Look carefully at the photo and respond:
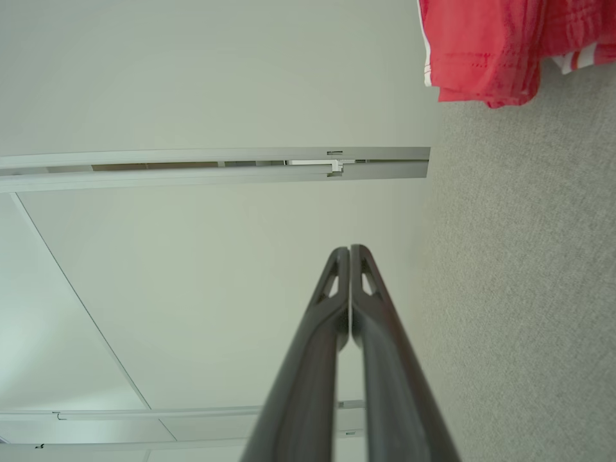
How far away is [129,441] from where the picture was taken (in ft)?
4.840

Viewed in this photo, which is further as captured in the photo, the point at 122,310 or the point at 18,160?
the point at 122,310

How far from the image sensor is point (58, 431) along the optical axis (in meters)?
1.457

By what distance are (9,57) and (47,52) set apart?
8.3 cm

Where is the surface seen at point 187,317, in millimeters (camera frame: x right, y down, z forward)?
(-373, 271, 1028)

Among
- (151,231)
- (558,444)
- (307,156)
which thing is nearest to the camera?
(558,444)

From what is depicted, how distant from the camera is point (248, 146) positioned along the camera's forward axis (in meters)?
0.729

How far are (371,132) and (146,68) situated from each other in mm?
474

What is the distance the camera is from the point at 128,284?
0.958 metres

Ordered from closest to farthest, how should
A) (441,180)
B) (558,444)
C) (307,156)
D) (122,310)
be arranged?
1. (558,444)
2. (441,180)
3. (307,156)
4. (122,310)

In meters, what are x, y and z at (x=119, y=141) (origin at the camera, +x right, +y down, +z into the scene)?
(-0.413, -0.198, 0.731)

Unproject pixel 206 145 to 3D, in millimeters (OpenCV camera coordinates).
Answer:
(-226, -191, 733)

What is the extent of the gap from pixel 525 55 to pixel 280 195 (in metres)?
0.683

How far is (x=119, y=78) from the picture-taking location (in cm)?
66.0

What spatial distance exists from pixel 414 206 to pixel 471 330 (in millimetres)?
538

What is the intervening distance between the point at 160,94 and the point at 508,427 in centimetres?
77.2

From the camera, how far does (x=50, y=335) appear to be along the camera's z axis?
42.86 inches

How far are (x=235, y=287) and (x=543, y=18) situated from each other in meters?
0.924

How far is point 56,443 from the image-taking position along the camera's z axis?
5.002 feet

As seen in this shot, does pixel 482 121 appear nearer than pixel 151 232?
Yes

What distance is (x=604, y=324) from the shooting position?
137 mm

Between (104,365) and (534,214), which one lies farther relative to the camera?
(104,365)

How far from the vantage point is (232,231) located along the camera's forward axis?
846 millimetres
